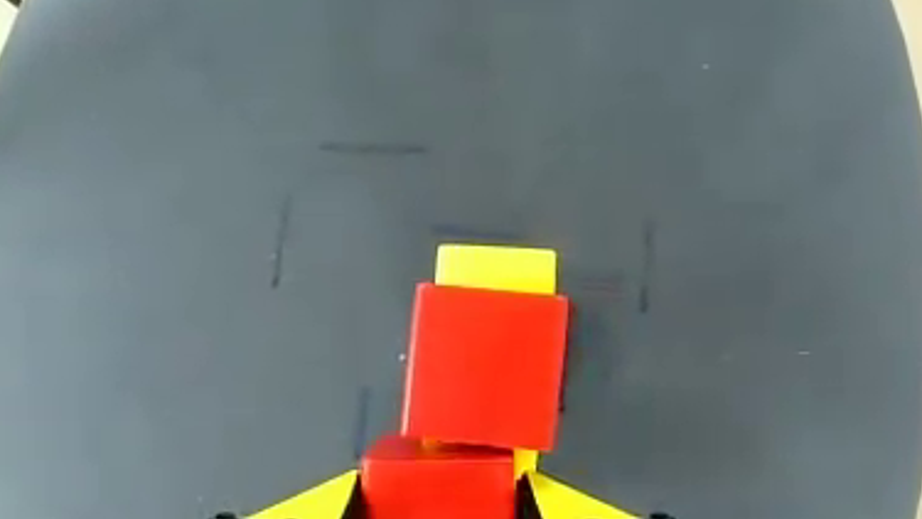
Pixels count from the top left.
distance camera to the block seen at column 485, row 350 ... 9.8cm
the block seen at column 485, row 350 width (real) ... 2.9cm
